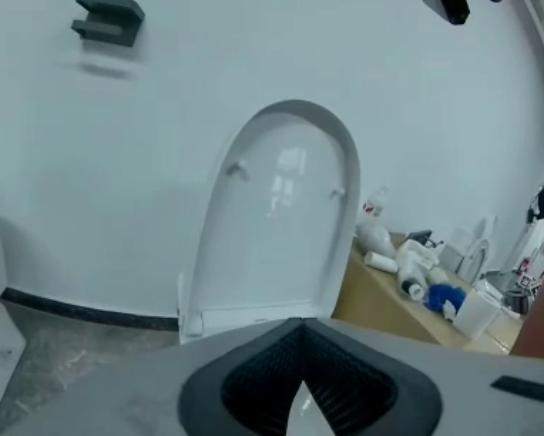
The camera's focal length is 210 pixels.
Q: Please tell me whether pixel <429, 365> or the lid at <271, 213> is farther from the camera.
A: The lid at <271, 213> is deeper.
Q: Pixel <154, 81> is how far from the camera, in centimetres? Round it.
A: About 48 centimetres from the camera.
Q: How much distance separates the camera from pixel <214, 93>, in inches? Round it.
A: Estimated at 21 inches.
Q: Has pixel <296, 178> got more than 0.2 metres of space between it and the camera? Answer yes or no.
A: Yes
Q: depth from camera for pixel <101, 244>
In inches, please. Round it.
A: Estimated at 25 inches.
